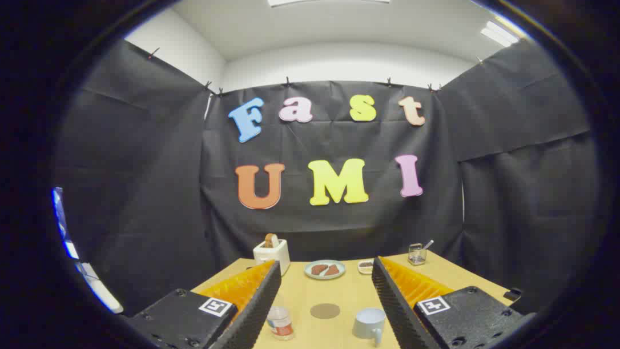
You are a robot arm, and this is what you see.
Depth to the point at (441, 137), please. approximately 1.117 m
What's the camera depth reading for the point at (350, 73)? approximately 1.366 m
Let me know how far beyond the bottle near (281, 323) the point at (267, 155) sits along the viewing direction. approximately 0.851 m
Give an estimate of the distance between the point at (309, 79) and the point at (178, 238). approximately 1.551 m
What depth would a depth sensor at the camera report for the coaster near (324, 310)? approximately 0.445 m
